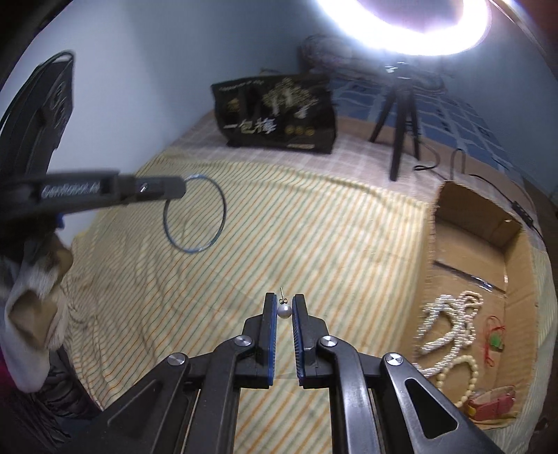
**Depth of pixel (184, 144) from the viewer (inches)? Tell me briefly.**
It's about 18.5 inches away.

**Estimate the distance between the camera and pixel (193, 265). (Unit: inches) Tell me briefly.**
Estimated at 10.1 inches.

**Find the distance between pixel (415, 287) and the camera. (Unit: inches) Tell me briefly.**
Somewhere near 7.9 inches.

**From this vantage point, how far off is pixel (103, 283) (inches)? Tell me briefly.**
It's about 10.0 inches away.

**Estimate the real-world distance between pixel (103, 283) and pixel (378, 289). (Unit: inches) Tell me briefly.**
I'd say 15.5 inches.

**Identify the one closer to the camera: pixel (165, 409) or pixel (349, 136). Tell me briefly.**
That's pixel (165, 409).

**How far is pixel (165, 409) to pixel (349, 136) (inches)? Tell me briefly.**
I get 19.1 inches.

